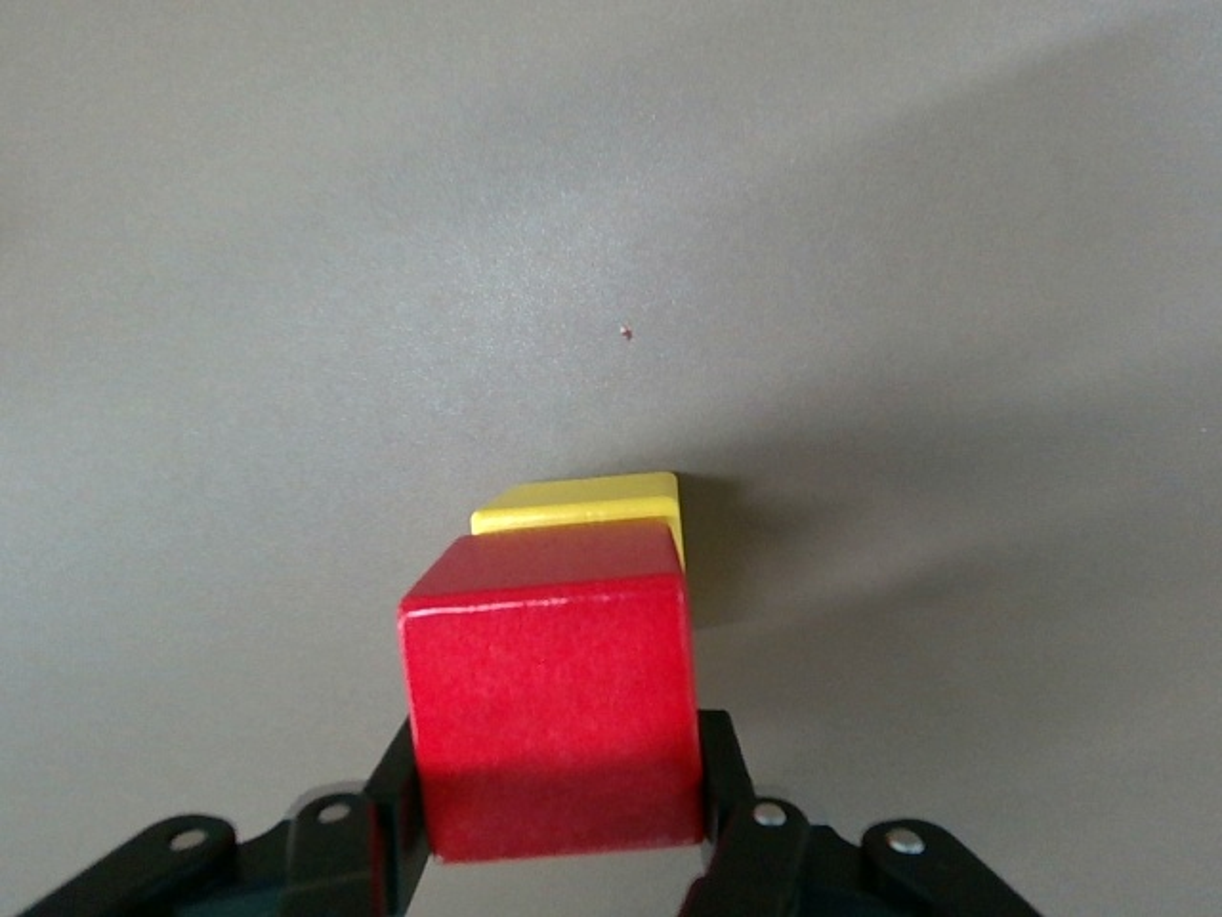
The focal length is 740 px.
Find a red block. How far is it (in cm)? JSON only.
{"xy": [545, 635], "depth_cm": 12.4}
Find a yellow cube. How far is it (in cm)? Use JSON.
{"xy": [617, 497], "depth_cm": 18.5}
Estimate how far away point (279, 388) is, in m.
0.224
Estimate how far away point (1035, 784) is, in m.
0.223
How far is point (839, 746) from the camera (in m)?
0.226
